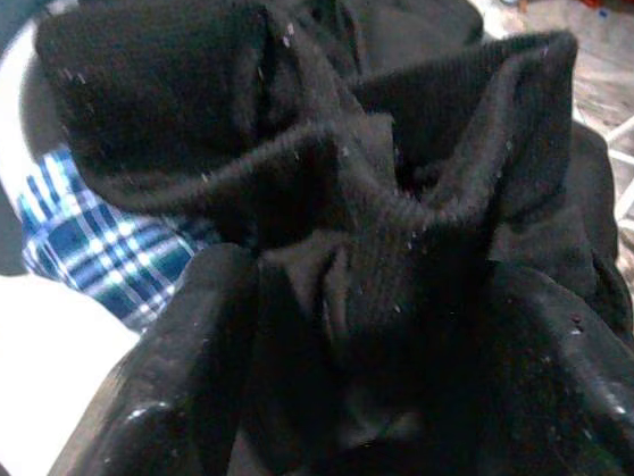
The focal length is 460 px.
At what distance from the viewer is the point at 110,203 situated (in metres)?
0.106

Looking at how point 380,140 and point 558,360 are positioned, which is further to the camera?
point 380,140

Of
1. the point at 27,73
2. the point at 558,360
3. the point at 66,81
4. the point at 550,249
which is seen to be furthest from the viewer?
the point at 27,73

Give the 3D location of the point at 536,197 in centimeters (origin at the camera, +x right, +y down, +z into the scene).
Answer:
(5.4, -1.0, 11.0)

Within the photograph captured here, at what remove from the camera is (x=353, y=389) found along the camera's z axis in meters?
0.103

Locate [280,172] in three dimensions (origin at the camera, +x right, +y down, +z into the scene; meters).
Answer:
(-0.008, -0.014, 0.096)

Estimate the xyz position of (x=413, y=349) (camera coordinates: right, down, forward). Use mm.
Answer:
(20, 23, 92)

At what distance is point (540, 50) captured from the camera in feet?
0.288

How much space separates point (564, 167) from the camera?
0.360ft

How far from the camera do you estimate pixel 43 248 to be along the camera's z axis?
0.134m

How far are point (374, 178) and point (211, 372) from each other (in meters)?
0.038

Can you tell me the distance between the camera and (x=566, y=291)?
0.250ft

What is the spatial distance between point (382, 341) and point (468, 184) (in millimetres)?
36

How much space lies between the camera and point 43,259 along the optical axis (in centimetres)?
13.5

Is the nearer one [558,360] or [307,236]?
[558,360]

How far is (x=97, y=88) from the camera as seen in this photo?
0.300 ft

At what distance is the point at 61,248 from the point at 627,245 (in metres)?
1.144

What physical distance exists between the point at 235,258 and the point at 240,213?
0.017 metres

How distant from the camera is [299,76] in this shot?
101 millimetres

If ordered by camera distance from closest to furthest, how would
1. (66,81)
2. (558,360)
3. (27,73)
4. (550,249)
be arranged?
(558,360), (66,81), (550,249), (27,73)

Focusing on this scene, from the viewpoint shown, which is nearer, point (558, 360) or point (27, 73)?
point (558, 360)

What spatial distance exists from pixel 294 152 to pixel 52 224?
84mm

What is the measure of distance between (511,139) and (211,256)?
0.063 m
